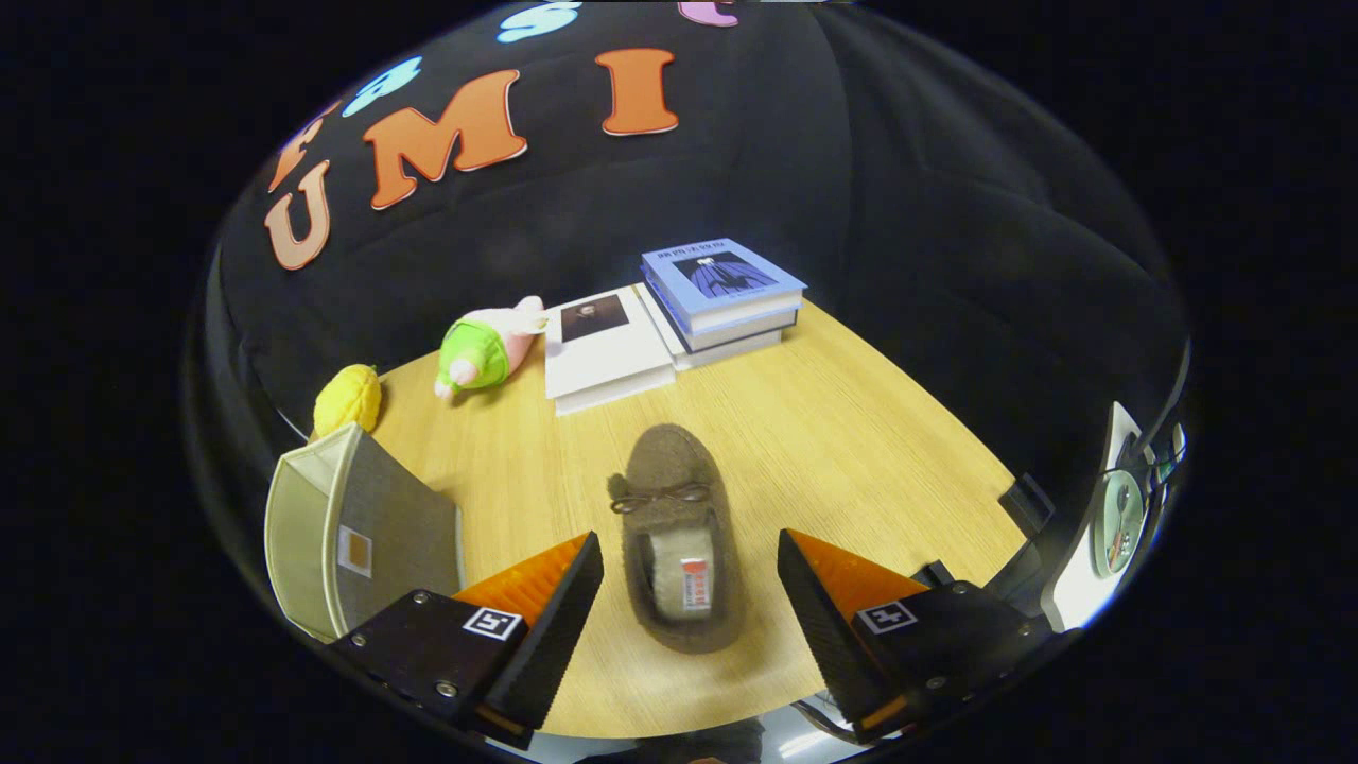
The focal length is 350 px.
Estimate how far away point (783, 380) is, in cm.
42.7
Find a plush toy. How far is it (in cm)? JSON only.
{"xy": [488, 341], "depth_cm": 40.2}
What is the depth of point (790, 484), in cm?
30.3
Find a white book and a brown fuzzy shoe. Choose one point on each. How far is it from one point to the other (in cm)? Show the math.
White book: at (610, 362), depth ≈ 42.9 cm
Brown fuzzy shoe: at (685, 587), depth ≈ 20.2 cm
Difference in the image plane ≈ 21.9 cm
Depth difference = 42.9 - 20.2 = 22.7 cm
Distance = √(difference in the image plane² + depth difference²) = √(21.9² + 22.7²) = 31.5 cm
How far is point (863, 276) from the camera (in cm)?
79.7
